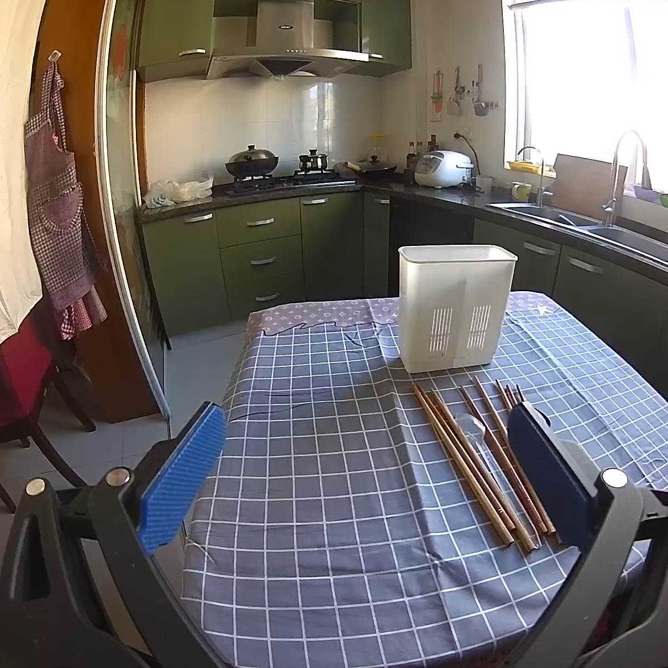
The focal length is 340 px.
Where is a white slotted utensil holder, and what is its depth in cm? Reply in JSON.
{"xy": [454, 309], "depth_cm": 41.0}
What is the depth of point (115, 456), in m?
1.029
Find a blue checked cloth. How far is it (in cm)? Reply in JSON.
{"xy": [324, 447], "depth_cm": 33.6}
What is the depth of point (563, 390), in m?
0.399
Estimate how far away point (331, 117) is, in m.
2.161
